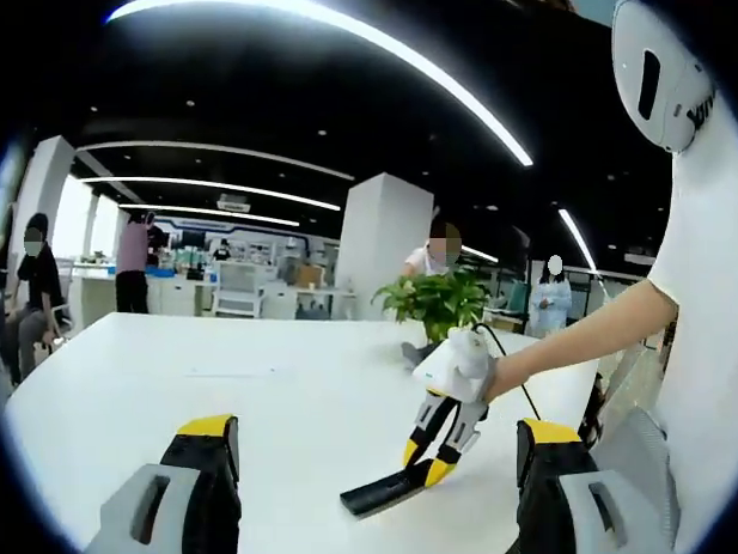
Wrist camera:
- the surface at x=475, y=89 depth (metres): 1.35
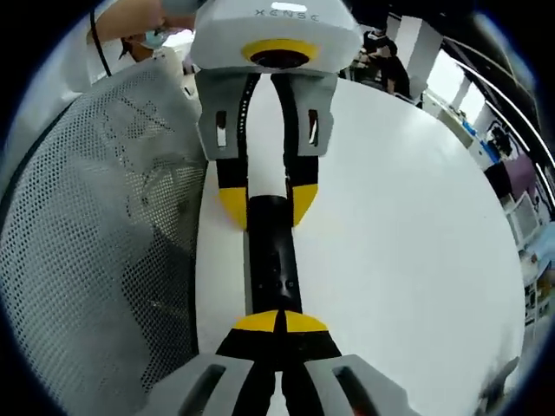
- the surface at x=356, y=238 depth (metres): 0.18
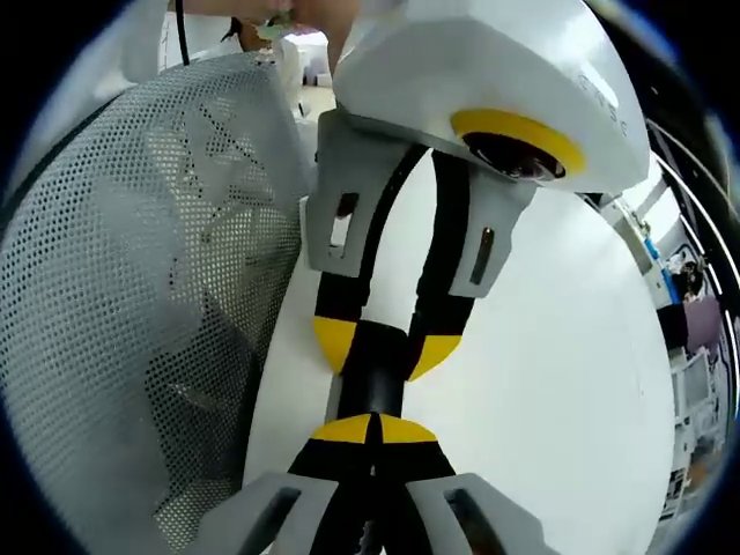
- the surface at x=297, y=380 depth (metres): 0.14
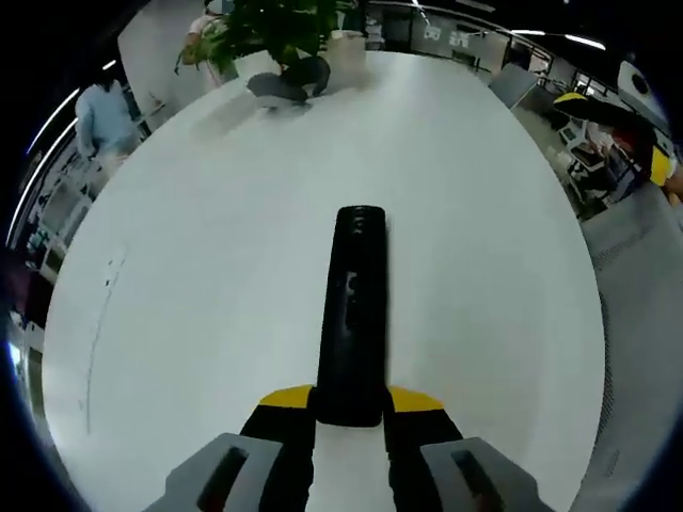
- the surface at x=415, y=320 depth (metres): 0.15
